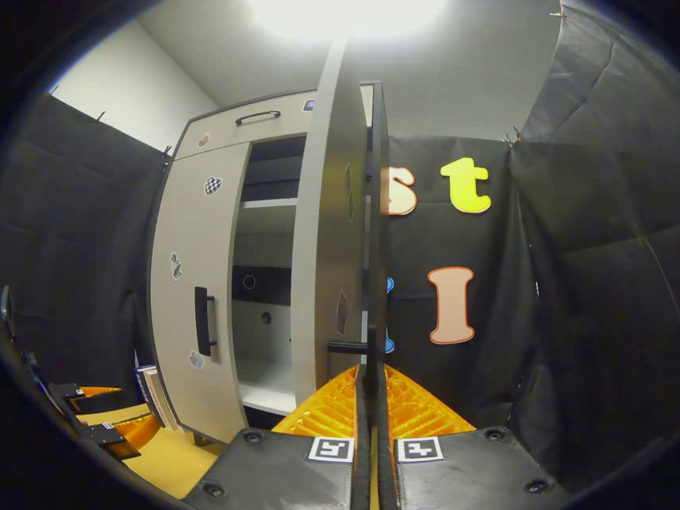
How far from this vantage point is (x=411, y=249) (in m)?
0.88

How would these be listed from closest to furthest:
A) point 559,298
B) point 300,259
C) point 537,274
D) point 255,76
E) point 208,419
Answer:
point 300,259 < point 208,419 < point 559,298 < point 537,274 < point 255,76

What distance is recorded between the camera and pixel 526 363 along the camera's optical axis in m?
0.69

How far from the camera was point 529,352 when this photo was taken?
2.282ft

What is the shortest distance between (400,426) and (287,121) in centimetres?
47.8

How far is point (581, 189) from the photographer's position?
385 mm

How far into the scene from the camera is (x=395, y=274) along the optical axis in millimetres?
873

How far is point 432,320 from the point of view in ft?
2.72

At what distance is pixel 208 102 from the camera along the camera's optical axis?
1.63 meters

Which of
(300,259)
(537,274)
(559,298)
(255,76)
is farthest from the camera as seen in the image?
(255,76)

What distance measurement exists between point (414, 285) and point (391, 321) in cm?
16.4

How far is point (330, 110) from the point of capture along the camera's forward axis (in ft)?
0.50

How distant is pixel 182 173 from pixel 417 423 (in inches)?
22.22

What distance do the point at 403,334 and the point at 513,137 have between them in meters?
1.11

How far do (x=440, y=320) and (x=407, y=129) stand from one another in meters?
0.96

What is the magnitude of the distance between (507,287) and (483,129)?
2.783 feet

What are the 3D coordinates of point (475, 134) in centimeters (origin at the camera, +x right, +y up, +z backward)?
(62.0, 65.5, -96.2)

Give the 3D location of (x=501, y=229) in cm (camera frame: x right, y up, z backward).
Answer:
(61.5, 11.3, -84.0)

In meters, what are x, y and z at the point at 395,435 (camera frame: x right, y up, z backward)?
(0.017, -0.071, -0.067)

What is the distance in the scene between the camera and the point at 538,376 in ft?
2.01

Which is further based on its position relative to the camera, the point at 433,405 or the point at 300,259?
the point at 300,259

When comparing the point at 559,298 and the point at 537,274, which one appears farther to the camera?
the point at 537,274

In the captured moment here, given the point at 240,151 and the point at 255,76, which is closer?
the point at 240,151
